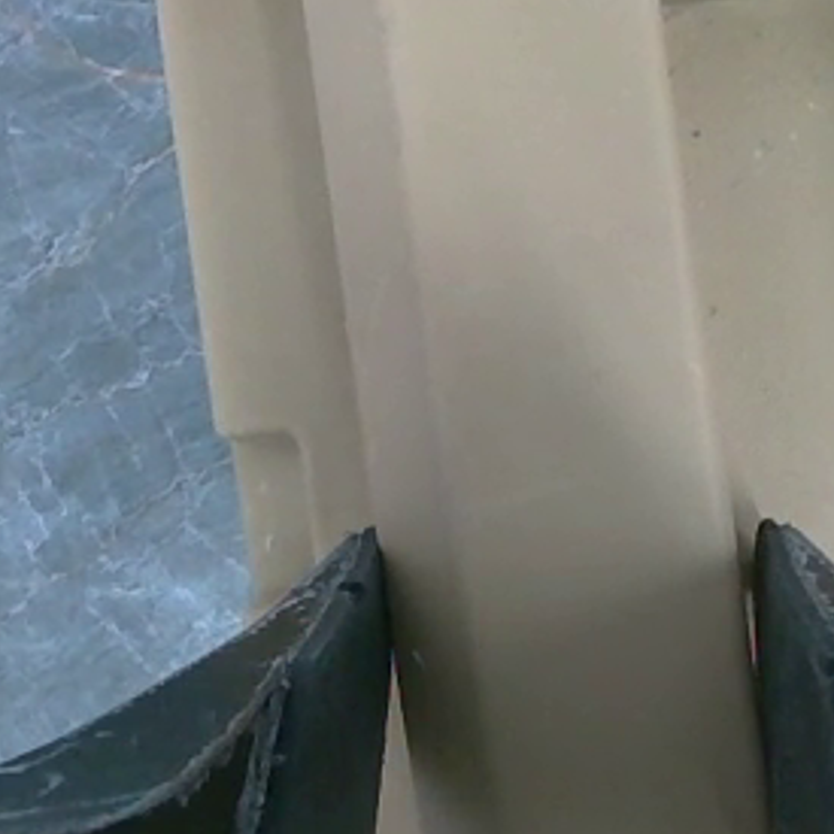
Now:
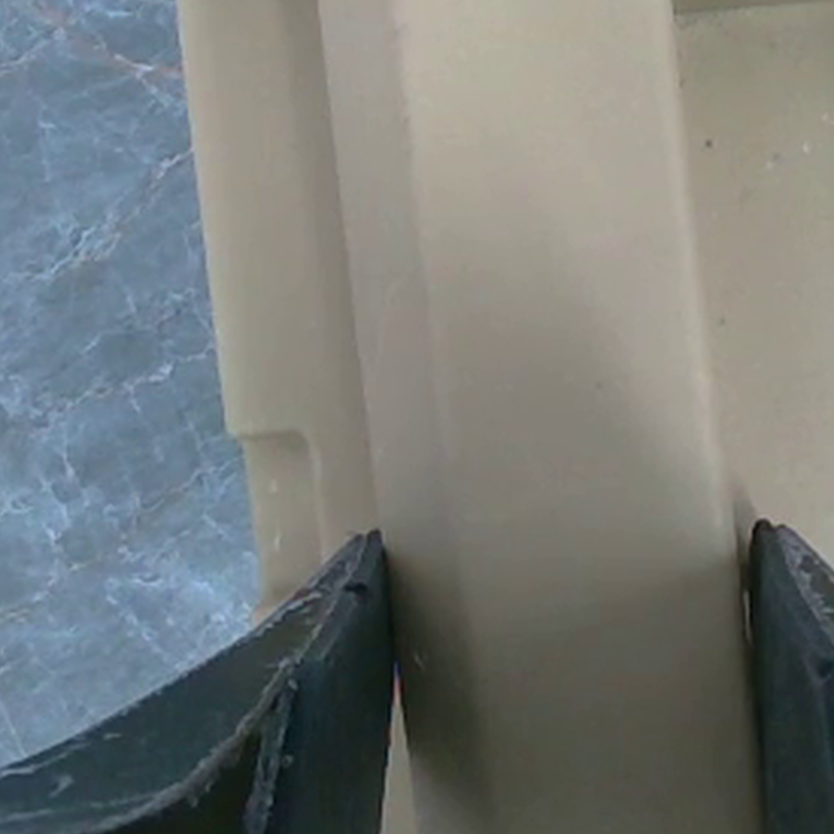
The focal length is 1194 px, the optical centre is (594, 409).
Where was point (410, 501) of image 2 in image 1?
[406, 499]
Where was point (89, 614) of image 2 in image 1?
[69, 624]
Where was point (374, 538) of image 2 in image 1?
[369, 536]
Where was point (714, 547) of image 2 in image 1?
[713, 543]
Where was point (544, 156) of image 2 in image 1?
[533, 143]
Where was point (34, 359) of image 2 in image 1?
[8, 368]
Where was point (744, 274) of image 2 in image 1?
[733, 260]
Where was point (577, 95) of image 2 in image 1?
[565, 82]
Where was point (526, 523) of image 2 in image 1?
[523, 512]
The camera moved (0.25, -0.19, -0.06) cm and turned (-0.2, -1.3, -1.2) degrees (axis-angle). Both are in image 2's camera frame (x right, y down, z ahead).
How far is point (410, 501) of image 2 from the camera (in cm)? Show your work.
Match in image 1: (406, 499)
Lens distortion: small
With the camera's turn undone = (406, 499) rotated by (0.2, 1.3, 1.2) degrees = (432, 491)
Parallax in x = 432 - 410 = 22 px
Pixels from centre = 432 - 594 = -162 px
Depth = (focal length * move right - pixels from centre * move ahead) / parallax = (1194 * 0.25 - (-162) * (-0.06)) / 22 = (298.5 - 9.72) / 22 = 288.78 / 22 = 13.1 cm
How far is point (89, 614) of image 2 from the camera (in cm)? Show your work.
Match in image 1: (69, 624)
Lens distortion: small
With the camera's turn undone = (69, 624) rotated by (0.2, 1.3, 1.2) degrees = (97, 607)
Parallax in x = 97 - 89 = 8 px, too small to triangulate
Depth by eye: about 33.6 cm
